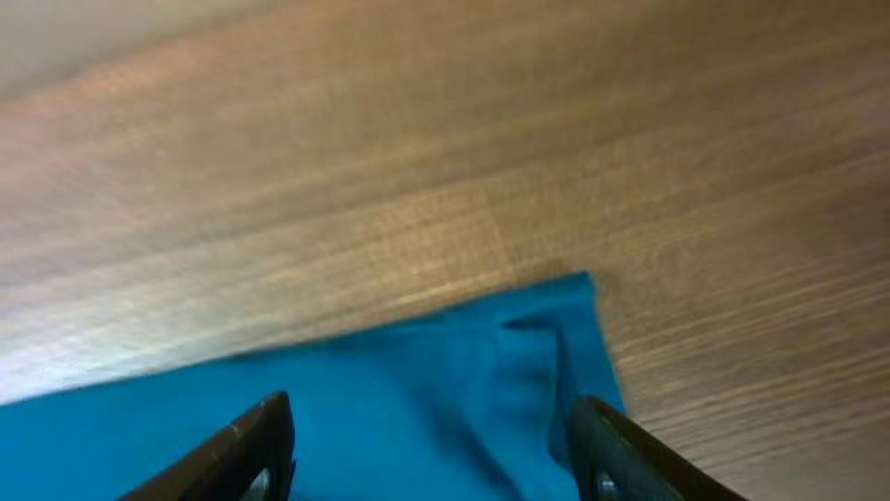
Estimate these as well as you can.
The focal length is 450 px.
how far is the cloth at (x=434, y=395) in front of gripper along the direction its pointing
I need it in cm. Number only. 7.6
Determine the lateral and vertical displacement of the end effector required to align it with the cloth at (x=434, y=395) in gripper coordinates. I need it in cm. 0.3 left, then 6.4 down
